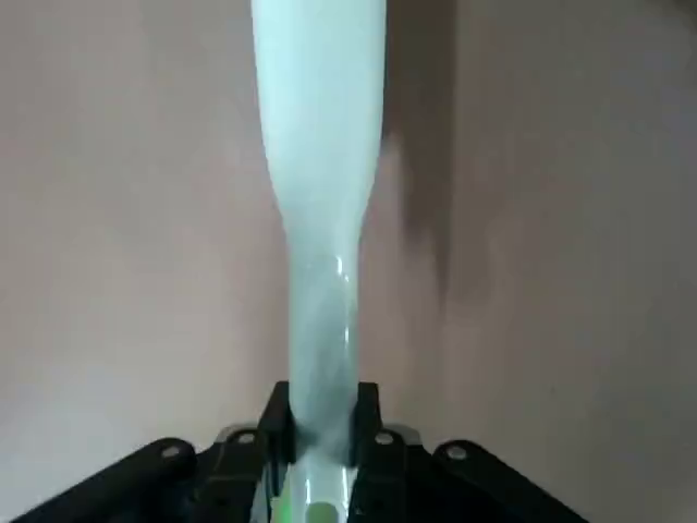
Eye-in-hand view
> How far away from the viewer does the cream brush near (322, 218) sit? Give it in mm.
124
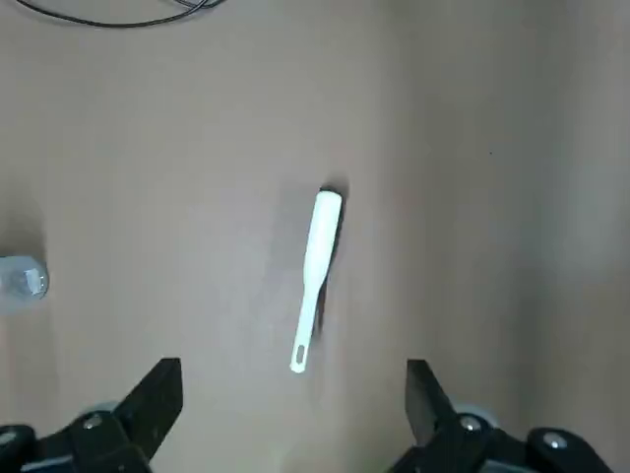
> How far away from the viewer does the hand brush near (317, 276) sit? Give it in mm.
601
